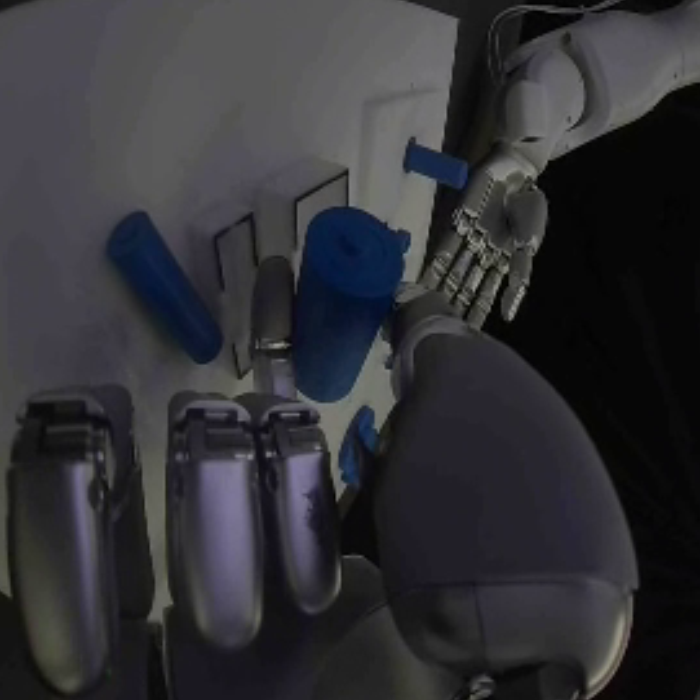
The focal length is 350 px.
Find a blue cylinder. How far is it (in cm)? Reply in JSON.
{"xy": [135, 244], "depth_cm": 8.3}
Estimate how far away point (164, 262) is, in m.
0.092
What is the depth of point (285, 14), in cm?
11.1
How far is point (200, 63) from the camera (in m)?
0.092
